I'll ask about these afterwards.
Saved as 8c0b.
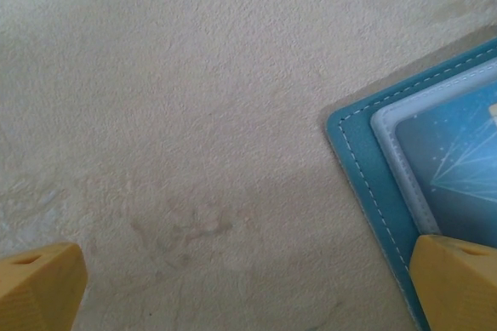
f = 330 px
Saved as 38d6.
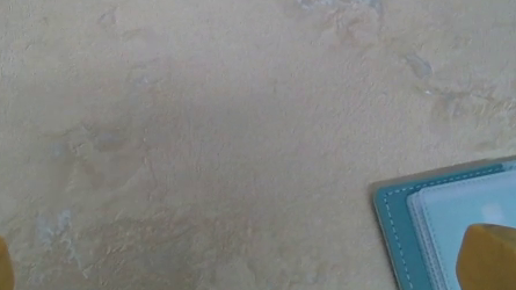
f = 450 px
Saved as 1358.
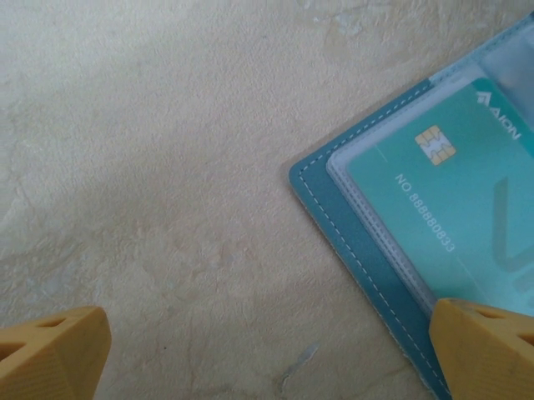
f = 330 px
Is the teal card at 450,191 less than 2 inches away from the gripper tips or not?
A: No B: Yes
A

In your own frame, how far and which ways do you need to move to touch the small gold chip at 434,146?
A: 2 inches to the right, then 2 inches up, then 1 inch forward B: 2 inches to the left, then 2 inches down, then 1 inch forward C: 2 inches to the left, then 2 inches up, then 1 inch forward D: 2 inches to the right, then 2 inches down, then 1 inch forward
A

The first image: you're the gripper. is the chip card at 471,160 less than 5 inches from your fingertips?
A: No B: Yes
B

